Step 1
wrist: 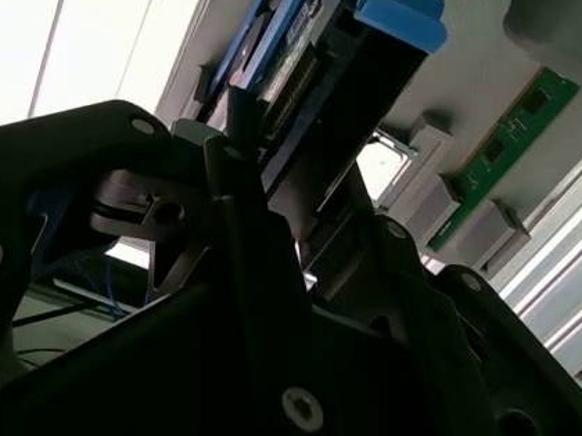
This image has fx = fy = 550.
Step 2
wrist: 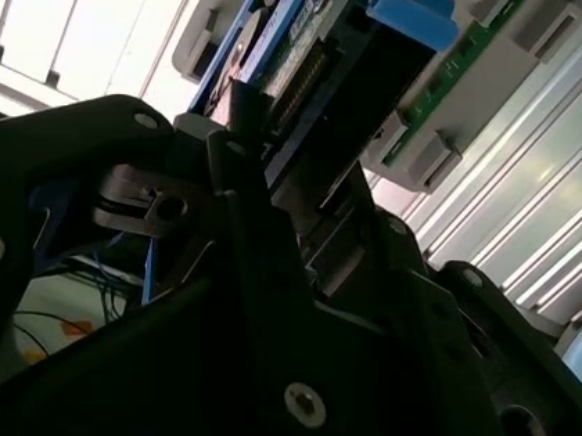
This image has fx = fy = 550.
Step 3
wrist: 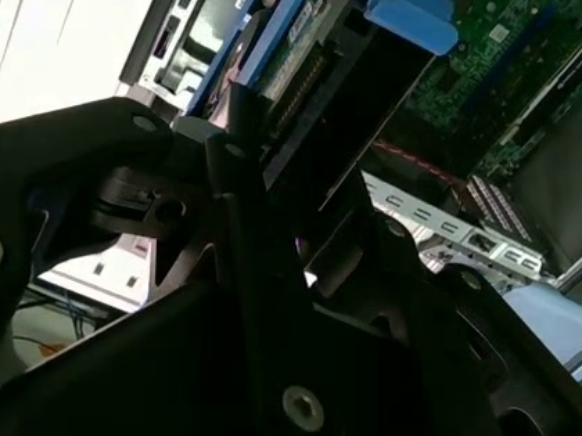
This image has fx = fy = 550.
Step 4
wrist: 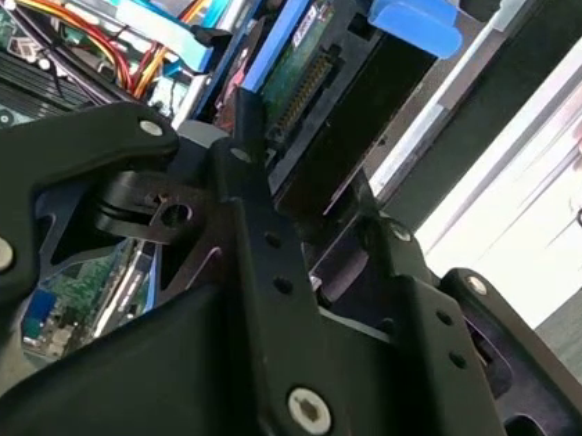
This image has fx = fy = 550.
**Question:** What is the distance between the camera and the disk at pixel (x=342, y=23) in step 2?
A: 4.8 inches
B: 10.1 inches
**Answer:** A: 4.8 inches

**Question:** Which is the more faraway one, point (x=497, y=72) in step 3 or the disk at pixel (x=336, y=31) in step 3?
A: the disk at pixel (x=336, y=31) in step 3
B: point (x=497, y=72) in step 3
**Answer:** B: point (x=497, y=72) in step 3

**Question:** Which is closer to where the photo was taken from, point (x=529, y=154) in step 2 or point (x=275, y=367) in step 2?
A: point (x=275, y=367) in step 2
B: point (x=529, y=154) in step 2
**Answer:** A: point (x=275, y=367) in step 2

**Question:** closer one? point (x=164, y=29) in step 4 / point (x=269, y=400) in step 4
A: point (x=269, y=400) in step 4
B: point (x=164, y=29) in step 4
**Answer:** A: point (x=269, y=400) in step 4

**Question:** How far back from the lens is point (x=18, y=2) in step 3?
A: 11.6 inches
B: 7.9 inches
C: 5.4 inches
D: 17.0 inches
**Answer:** D: 17.0 inches

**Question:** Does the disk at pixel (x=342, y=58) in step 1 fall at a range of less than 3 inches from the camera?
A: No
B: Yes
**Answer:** A: No

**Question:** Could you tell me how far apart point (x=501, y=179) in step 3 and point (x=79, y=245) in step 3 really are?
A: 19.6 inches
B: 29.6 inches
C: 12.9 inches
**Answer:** A: 19.6 inches

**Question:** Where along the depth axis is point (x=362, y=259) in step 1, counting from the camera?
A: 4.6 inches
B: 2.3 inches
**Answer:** A: 4.6 inches

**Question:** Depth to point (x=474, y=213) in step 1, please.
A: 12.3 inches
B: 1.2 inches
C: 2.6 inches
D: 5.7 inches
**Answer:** A: 12.3 inches

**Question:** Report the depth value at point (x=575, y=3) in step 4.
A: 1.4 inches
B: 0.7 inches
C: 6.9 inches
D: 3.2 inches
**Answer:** C: 6.9 inches

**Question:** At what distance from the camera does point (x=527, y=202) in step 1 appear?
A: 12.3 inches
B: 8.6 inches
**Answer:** A: 12.3 inches

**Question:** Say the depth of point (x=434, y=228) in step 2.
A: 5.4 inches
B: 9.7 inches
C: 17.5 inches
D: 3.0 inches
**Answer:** C: 17.5 inches

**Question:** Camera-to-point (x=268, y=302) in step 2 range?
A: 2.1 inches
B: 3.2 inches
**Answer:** B: 3.2 inches

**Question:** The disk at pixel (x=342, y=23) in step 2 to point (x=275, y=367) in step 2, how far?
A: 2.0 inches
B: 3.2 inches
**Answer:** B: 3.2 inches

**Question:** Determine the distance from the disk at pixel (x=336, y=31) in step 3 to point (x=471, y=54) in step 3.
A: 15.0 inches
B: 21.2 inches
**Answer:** A: 15.0 inches

